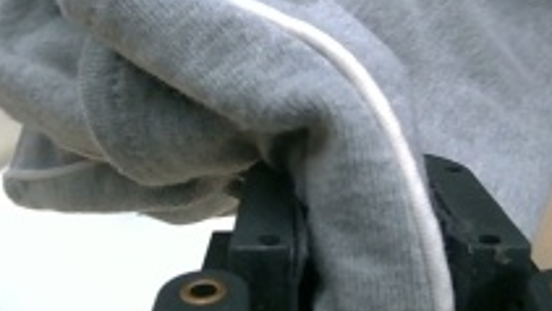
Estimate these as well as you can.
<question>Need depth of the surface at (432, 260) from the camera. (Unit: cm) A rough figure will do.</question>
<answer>Approximately 8cm</answer>
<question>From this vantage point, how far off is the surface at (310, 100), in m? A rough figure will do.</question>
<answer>Approximately 0.08m</answer>
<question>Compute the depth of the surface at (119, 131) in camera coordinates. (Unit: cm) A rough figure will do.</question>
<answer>Approximately 10cm</answer>
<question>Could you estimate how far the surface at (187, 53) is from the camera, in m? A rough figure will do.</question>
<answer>Approximately 0.09m</answer>
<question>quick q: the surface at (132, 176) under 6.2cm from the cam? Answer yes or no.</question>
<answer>No</answer>
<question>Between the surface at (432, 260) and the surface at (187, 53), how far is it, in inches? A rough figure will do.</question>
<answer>Approximately 2in</answer>
